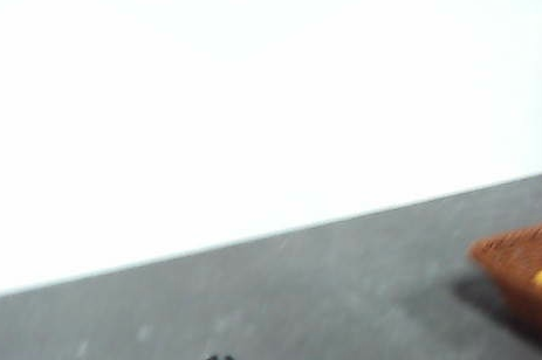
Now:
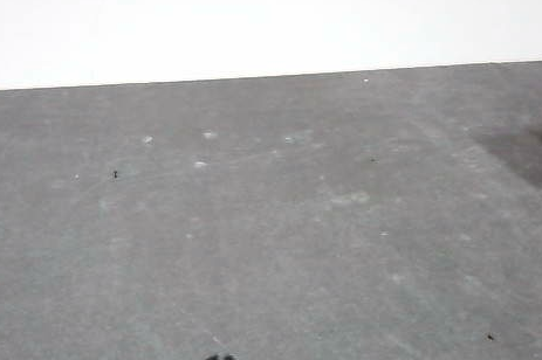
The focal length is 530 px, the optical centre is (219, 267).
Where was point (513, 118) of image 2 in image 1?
[421, 270]
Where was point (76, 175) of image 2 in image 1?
out of view
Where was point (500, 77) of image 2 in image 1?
[403, 224]
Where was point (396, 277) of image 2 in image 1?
out of view
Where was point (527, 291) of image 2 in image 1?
out of view
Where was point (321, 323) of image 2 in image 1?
out of view
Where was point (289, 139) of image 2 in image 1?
[222, 326]
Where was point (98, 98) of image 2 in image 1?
[32, 303]
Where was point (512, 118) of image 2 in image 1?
[420, 271]
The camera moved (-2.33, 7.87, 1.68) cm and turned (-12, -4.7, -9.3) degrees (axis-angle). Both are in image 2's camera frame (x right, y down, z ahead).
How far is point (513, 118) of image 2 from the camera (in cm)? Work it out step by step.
In image 1: (421, 270)
Lens distortion: small
With the camera's turn undone = (421, 270) rotated by (12, 4.7, 9.3) degrees = (482, 194)
Parallax in y = 194 − 118 = 76 px
Pixels from centre = 194 − 267 = -73 px
Depth = (focal length × move down − pixels from centre × move ahead) / parallax = (530 × 7.87 − (-73) × 1.68) / 76 = (4171.1 − (-122.64)) / 76 = 4293.74 / 76 = 56.5 cm
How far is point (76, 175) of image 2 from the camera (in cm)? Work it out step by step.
In image 1: out of view, so can't triangulate
Depth ≈ 47.7 cm
